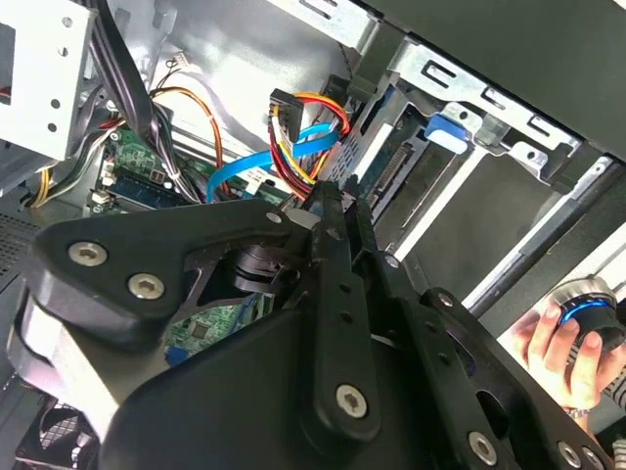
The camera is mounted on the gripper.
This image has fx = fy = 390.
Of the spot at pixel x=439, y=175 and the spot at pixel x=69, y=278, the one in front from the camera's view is the spot at pixel x=69, y=278.
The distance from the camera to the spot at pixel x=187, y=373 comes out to 62 mm.
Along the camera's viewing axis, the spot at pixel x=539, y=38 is 123 mm out.
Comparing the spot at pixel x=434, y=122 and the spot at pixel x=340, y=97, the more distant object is the spot at pixel x=340, y=97.
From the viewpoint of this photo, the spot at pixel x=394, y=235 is 188 mm away.
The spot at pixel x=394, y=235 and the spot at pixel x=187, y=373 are 141 mm apart.
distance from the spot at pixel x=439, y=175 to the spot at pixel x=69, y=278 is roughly 149 mm
